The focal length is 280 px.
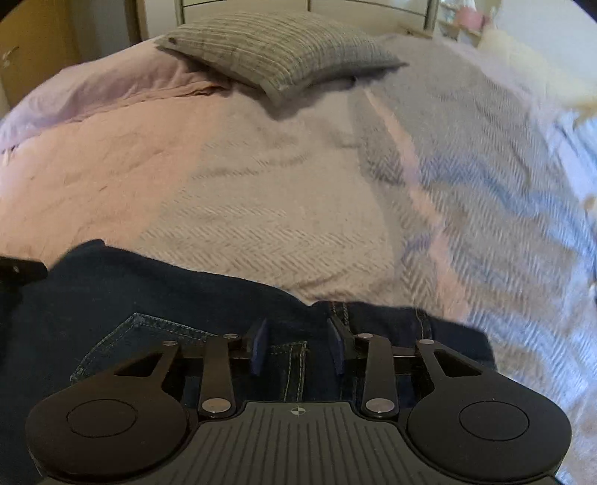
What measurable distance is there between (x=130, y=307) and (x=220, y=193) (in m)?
0.140

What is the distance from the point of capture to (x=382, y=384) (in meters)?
0.065

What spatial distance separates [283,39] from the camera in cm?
31.5

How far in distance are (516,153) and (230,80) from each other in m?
0.463

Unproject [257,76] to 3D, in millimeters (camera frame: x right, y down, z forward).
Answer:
(-61, -257, 321)

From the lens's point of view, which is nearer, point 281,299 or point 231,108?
point 281,299

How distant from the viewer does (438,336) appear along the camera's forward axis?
0.436 feet

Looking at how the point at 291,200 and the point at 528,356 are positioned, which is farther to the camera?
the point at 291,200

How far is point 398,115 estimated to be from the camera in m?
0.339

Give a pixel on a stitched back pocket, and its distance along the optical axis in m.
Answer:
(123,343), 0.133 m

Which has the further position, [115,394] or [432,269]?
[432,269]

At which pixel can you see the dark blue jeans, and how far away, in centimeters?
(156, 298), 15.1 centimeters

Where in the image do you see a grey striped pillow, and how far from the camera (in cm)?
(276,49), 31.2 cm

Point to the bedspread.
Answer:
[93,168]

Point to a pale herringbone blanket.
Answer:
(280, 223)

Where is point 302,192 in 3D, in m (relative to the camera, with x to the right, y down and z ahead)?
(0.001, -0.061, 0.247)

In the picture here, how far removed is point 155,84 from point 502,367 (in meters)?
0.644

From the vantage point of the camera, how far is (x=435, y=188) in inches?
10.14

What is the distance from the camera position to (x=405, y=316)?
0.466 ft

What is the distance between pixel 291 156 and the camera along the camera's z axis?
0.912ft

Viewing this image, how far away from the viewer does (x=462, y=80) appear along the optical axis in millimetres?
413

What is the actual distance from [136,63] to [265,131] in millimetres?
376
